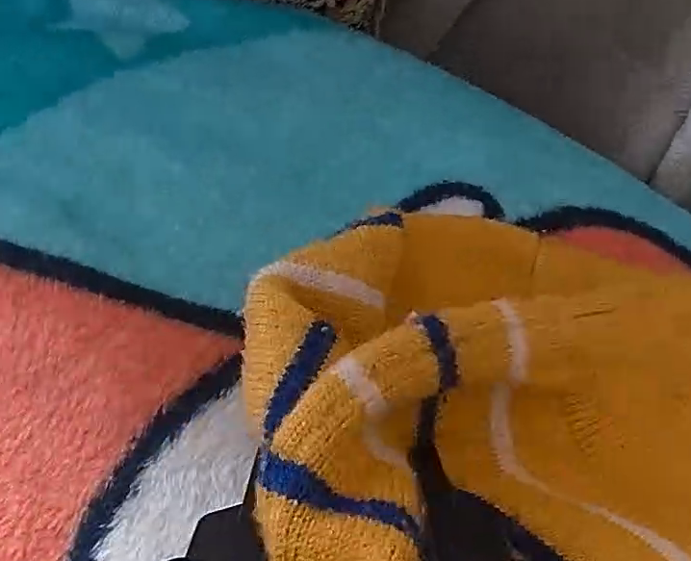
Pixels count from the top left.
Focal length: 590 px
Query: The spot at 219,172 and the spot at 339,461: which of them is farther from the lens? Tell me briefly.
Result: The spot at 219,172, by depth.
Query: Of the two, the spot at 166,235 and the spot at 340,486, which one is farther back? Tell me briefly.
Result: The farther one is the spot at 166,235.
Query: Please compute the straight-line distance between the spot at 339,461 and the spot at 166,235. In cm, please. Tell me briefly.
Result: About 9.7 cm.
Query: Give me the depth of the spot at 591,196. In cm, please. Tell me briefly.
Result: I'd say 20.0 cm.
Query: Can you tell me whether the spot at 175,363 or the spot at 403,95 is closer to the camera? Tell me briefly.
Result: The spot at 175,363 is closer.
